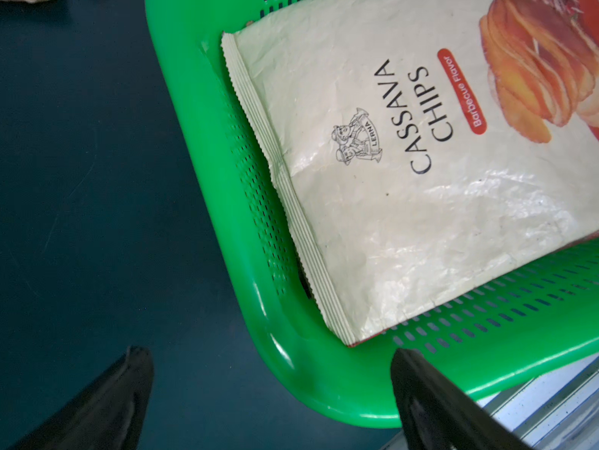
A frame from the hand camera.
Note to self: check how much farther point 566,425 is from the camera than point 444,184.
Point 566,425 is 9.7 centimetres farther back.
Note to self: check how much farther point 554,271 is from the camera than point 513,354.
Point 554,271 is 3.1 centimetres farther back.
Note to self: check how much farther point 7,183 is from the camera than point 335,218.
Point 7,183 is 3.3 centimetres farther back.
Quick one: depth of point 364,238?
Roughly 14.6 centimetres.
